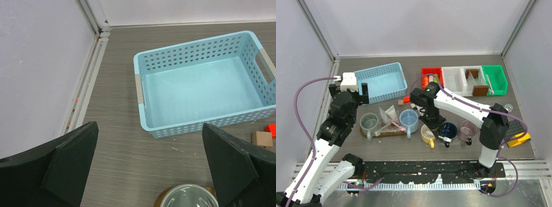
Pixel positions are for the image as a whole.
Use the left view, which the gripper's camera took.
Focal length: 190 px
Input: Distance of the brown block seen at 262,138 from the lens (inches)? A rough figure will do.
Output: 14 in
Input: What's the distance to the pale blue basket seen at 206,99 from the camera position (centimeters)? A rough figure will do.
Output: 45 cm
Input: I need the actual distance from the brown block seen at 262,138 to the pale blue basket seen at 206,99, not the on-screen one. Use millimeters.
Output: 151 mm
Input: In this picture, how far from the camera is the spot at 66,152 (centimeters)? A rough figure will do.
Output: 10 cm
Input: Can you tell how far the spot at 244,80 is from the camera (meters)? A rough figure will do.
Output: 0.46 m
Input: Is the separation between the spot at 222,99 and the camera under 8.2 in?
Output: No
